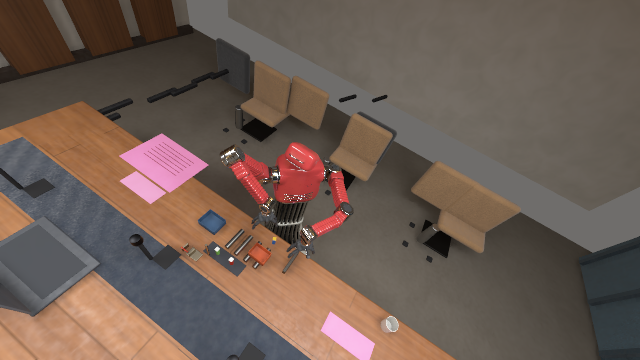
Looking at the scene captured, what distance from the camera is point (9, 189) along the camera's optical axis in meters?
1.599

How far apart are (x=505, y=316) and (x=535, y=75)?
11.013 ft

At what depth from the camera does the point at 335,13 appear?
442.5 centimetres

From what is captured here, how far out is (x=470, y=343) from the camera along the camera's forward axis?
242.8 cm

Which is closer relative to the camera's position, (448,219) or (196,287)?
(196,287)

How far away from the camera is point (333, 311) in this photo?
1619mm

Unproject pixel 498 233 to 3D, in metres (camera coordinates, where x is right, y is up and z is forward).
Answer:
(2.522, -0.756, 3.444)

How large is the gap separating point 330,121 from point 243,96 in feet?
4.846

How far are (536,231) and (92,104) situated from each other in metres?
6.435

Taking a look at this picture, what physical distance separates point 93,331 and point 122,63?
4037 millimetres

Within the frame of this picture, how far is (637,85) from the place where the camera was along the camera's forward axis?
3.144 metres

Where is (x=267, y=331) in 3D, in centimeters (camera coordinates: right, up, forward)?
(-31.4, -90.6, 145.8)

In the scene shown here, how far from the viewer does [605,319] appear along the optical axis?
108.77 inches

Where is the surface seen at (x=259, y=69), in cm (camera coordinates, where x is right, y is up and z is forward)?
(-72.9, 133.1, 293.6)

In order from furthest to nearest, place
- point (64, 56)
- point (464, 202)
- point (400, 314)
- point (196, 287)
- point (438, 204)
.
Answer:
point (64, 56) → point (438, 204) → point (464, 202) → point (400, 314) → point (196, 287)

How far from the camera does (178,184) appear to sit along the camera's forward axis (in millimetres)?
1914

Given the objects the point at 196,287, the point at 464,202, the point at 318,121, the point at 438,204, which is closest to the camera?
the point at 196,287

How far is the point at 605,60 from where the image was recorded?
3152 mm

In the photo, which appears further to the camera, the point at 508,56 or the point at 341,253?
the point at 508,56

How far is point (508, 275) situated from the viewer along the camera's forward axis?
304.3 cm

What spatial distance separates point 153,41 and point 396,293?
5.445 metres

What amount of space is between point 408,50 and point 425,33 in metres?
0.346

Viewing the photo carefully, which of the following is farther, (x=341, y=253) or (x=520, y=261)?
(x=520, y=261)
